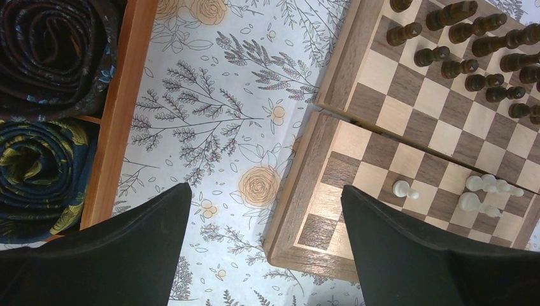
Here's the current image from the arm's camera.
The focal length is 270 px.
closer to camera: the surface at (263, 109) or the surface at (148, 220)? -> The surface at (148, 220).
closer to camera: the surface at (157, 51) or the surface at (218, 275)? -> The surface at (157, 51).
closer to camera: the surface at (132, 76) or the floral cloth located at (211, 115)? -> The surface at (132, 76).
